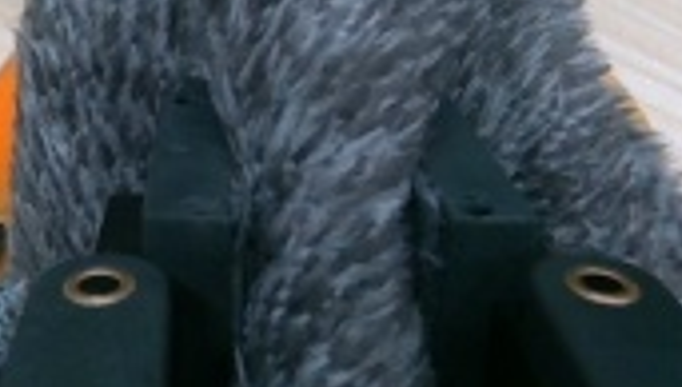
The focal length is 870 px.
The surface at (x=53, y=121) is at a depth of 3.4 inches.
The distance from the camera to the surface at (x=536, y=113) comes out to 3.8 inches.
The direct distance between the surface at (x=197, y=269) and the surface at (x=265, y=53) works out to 0.8 inches.
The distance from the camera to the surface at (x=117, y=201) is 3.2 inches.
